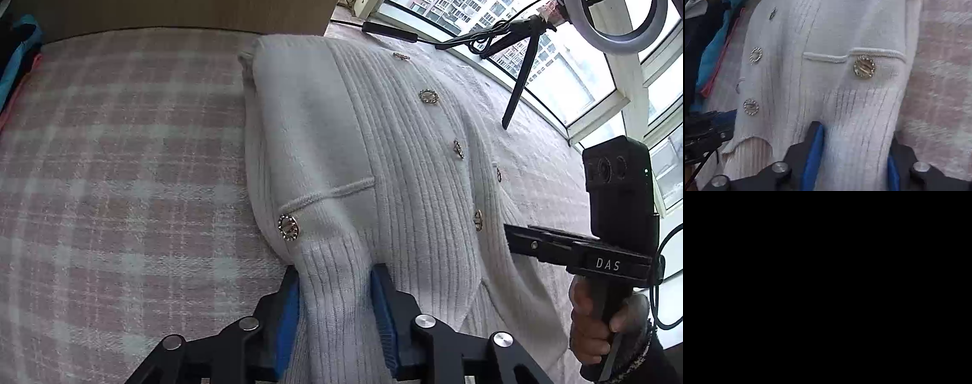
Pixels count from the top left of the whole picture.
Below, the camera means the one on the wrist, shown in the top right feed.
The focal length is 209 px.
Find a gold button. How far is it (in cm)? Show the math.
Position in the image: (864, 66)
Opposite edges: (853, 63), (875, 70)
Size in pixels = sqrt((875 - 853)**2 + (70 - 63)**2) = 23 px
True size ~ 1.2 cm
Depth = focal length * true size / size in pixels = 209 * 1.2 / 23 = 10.9 cm
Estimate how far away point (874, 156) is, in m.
0.09
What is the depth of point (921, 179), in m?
0.07
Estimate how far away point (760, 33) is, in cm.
16.2
